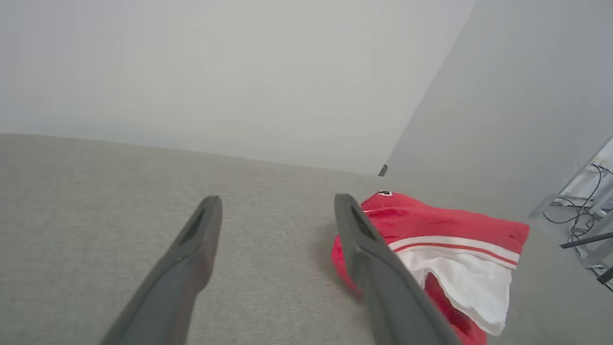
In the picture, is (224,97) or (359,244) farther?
(224,97)

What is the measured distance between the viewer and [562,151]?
43.58 inches

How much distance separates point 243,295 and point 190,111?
1.406 feet

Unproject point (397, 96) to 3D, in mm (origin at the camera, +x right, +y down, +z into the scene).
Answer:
(221, -187, 704)

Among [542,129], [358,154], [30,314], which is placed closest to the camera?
[30,314]

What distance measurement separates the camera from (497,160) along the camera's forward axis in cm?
103.0

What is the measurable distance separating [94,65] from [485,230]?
631mm

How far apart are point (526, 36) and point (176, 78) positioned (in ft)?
2.866

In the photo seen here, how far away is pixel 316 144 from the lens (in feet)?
2.369

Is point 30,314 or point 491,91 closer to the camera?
point 30,314

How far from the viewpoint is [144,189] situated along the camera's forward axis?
13.37 inches

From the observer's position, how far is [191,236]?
0.080 m

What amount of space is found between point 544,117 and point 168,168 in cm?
113.8

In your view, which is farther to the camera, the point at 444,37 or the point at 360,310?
the point at 444,37

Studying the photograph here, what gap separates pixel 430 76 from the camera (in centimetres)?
69.6

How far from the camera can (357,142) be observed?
758mm

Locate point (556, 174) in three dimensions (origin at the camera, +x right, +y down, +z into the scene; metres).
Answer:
(1.005, 0.008, 1.193)

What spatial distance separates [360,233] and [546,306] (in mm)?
458

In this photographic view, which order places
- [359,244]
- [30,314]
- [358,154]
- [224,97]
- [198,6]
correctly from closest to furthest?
1. [359,244]
2. [30,314]
3. [198,6]
4. [224,97]
5. [358,154]

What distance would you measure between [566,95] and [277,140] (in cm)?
94.5

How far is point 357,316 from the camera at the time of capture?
11.27 inches

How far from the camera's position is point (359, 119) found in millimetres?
717

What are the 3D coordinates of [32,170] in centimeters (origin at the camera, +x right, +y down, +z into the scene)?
(-33.8, -0.1, 31.4)
